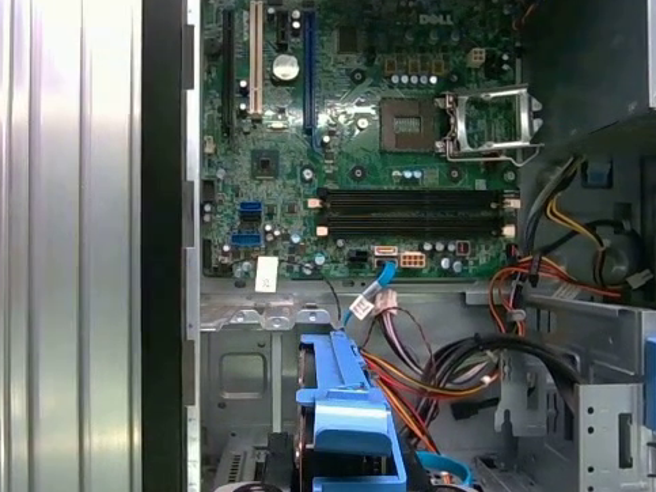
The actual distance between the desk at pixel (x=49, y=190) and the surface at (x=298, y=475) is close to 373 mm.
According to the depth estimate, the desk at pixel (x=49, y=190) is 413 mm from the camera.
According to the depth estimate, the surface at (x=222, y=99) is 406 mm from the camera.
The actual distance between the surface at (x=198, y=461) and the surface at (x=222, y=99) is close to 263 mm.
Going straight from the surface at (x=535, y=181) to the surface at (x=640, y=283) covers 112 mm.
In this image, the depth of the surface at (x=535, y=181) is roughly 437 mm.
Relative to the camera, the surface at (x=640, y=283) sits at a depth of 425 mm.
